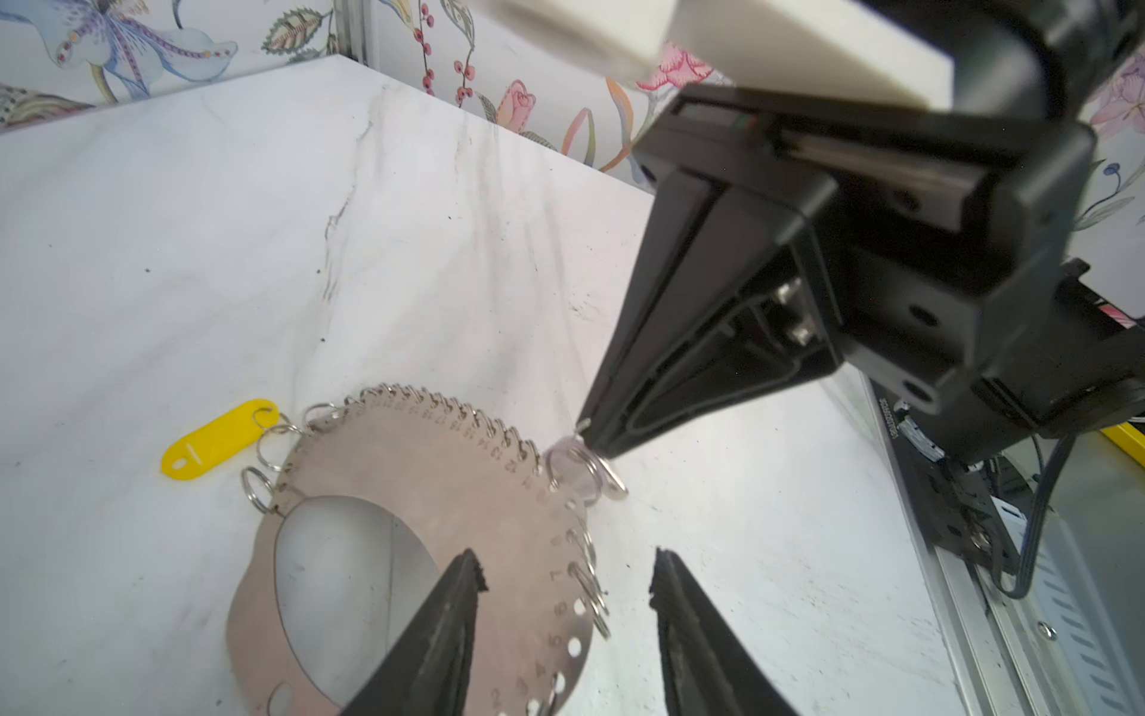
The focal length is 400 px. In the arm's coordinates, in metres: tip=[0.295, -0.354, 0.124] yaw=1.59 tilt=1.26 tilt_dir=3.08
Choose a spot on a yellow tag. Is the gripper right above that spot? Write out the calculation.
Yellow tag: pixel (232, 431)
Spot straight below the gripper: (531, 622)
Offset right in the image ≈ -0.144 m
Offset up in the image ≈ 0.087 m
Image right, in the arm's axes = (cos(yaw), sin(yaw)) = (cos(1.59), sin(1.59)) = (-0.019, 1.000)
Image up, in the arm's axes = (-sin(yaw), cos(yaw)) = (-1.000, -0.019)
Move = offset right × image right + offset up × image up = -0.144 × (-0.019, 1.000) + 0.087 × (-1.000, -0.019) = (-0.084, -0.146) m
Target = tip + move = (0.295, -0.354) + (-0.084, -0.146) = (0.211, -0.500) m
Distance to move = √((-0.084)² + (-0.146)²) = 0.168 m
Lined up (within 0.02 m)? 0.168 ≥ 0.02, so no
